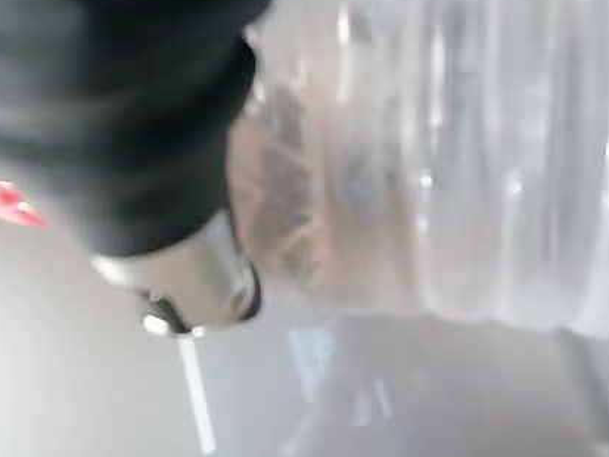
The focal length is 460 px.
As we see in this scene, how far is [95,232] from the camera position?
72 millimetres

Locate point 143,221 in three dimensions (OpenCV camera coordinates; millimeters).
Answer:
(-24, -1, 71)

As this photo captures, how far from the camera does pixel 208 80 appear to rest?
0.211ft

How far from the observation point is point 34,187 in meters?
0.07

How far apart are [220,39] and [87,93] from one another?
0.02m

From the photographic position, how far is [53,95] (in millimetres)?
56

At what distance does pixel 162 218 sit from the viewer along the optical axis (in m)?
0.07

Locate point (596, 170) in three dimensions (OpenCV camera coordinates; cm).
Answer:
(6.1, -1.2, 9.8)

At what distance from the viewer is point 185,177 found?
0.219 feet

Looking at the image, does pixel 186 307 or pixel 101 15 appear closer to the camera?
pixel 101 15

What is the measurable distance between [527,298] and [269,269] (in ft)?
0.21

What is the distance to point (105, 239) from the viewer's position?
0.07 metres

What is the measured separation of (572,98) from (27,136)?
10.4 centimetres

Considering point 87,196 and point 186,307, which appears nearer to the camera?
point 87,196

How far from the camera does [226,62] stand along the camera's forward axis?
0.06 meters

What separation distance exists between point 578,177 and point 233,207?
0.242 ft

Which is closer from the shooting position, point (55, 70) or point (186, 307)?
point (55, 70)
